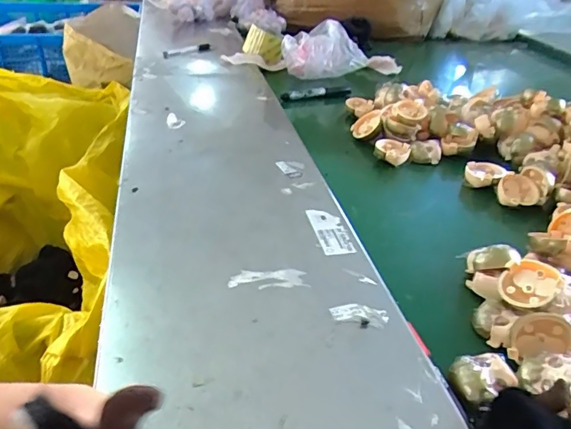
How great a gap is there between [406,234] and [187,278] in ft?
0.82

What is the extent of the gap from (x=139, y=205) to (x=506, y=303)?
381mm

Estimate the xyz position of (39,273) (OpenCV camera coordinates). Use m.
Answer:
(-0.495, 0.119, 0.957)

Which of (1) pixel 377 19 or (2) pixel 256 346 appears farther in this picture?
(1) pixel 377 19

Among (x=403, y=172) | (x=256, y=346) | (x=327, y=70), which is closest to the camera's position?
(x=256, y=346)

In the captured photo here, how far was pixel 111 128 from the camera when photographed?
1.01m

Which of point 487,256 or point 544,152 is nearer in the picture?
point 487,256

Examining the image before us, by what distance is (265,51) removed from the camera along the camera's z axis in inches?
39.36

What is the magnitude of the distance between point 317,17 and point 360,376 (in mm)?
1039

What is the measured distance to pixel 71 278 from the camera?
0.98m

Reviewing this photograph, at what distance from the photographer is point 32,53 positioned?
1724mm

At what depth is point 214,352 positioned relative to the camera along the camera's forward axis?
1.166 ft

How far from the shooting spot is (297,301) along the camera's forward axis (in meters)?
0.40

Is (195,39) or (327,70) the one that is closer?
(327,70)

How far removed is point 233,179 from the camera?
0.58 meters

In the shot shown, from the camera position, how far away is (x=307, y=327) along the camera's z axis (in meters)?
0.38

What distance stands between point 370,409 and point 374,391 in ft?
0.04

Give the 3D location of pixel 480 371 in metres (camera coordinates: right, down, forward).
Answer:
(0.148, 0.119, 0.360)

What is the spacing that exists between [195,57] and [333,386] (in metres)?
0.84

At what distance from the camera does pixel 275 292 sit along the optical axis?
413 millimetres

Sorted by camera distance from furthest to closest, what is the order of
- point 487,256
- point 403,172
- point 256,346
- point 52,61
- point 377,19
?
1. point 52,61
2. point 377,19
3. point 403,172
4. point 487,256
5. point 256,346

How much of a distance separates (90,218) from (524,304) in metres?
0.51

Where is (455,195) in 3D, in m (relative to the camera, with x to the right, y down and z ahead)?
(0.218, -0.024, 0.610)
